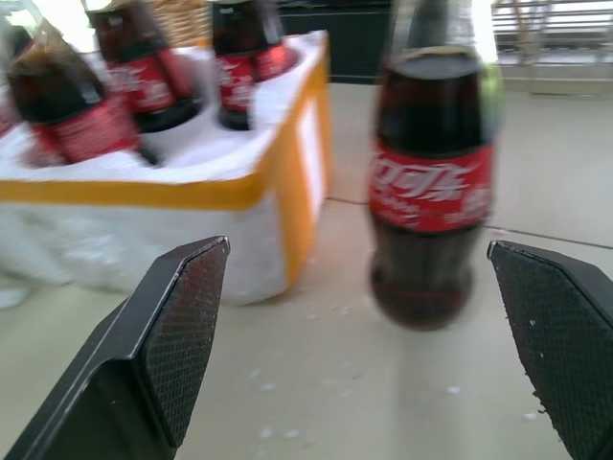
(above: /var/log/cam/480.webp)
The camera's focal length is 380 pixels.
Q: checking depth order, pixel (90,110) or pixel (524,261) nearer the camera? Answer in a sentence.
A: For pixel (90,110) versus pixel (524,261), closer to the camera is pixel (524,261).
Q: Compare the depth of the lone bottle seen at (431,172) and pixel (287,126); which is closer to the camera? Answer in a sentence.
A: Of pixel (287,126) and the lone bottle seen at (431,172), the one nearer the lens is the lone bottle seen at (431,172).
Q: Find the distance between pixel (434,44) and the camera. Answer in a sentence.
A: The estimated depth of pixel (434,44) from the camera is 13.3 cm.
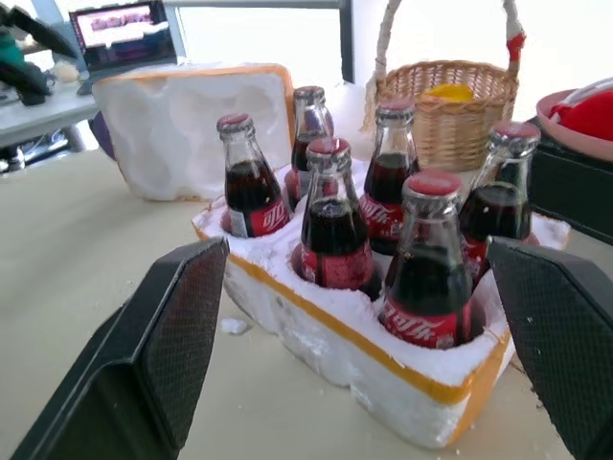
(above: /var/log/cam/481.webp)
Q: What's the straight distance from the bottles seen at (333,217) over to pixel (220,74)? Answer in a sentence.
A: The 3D distance between the bottles seen at (333,217) and pixel (220,74) comes to 28.6 cm.
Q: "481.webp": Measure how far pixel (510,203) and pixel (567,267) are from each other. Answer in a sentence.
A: The real-world distance between pixel (510,203) and pixel (567,267) is approximately 18.0 cm.
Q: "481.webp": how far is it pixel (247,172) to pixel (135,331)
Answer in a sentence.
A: Between pixel (247,172) and pixel (135,331), the distance is 23.7 cm.
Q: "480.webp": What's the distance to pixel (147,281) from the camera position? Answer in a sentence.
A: Seen from the camera, pixel (147,281) lies at a depth of 7.1 cm.
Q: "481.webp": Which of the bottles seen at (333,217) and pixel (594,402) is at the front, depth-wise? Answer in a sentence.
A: The bottles seen at (333,217) and pixel (594,402) differ in depth, and the closer of them is pixel (594,402).
